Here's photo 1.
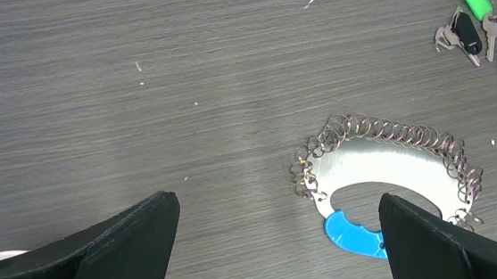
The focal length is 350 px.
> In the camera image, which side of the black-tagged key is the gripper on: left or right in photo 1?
Left
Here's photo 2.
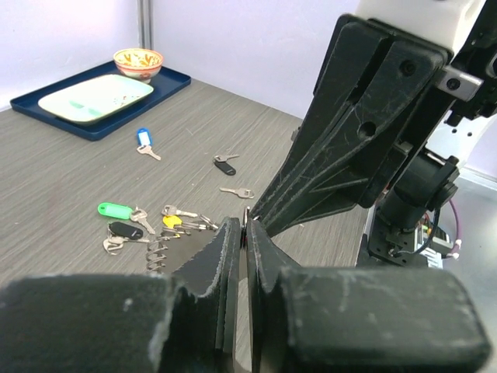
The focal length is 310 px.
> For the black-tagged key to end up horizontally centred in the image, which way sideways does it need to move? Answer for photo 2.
Right
